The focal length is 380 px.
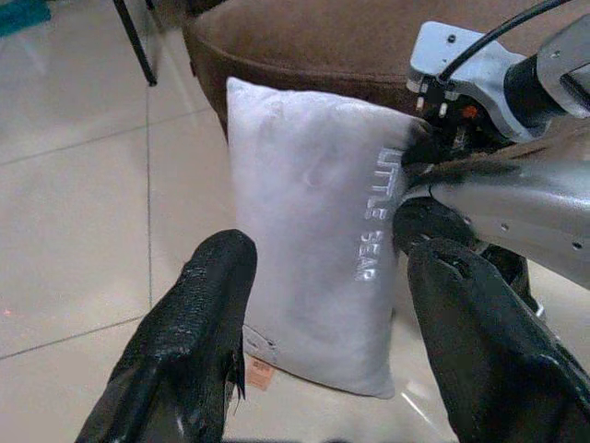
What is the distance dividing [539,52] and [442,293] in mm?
237

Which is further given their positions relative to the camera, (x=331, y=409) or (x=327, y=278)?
(x=331, y=409)

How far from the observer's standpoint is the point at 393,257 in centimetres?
42.9

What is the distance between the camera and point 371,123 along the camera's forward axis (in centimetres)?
36.5

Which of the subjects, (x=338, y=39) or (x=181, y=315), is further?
(x=338, y=39)

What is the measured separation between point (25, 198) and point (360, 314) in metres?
0.809

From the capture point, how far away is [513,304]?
0.067m

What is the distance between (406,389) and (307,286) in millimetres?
242

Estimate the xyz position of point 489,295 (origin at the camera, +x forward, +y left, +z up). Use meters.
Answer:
(0.069, -0.034, -0.014)

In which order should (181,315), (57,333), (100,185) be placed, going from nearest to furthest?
(181,315) < (57,333) < (100,185)

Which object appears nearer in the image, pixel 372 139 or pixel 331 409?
pixel 372 139

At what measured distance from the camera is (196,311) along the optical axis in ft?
0.213

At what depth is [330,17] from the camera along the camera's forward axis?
1.438 ft

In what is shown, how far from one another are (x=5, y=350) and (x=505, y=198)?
805 millimetres

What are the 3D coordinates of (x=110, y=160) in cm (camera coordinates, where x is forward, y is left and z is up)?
(87.8, 44.9, 14.3)

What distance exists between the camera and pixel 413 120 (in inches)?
14.01

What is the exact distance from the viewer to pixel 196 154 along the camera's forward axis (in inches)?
33.70

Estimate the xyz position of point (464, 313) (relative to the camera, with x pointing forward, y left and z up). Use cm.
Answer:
(7.1, -3.1, -1.7)

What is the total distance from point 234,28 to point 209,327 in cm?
49.1

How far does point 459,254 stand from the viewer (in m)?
0.082

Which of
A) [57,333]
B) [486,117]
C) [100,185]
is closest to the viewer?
[486,117]

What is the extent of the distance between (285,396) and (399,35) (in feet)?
1.646

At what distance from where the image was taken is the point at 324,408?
1.786 ft
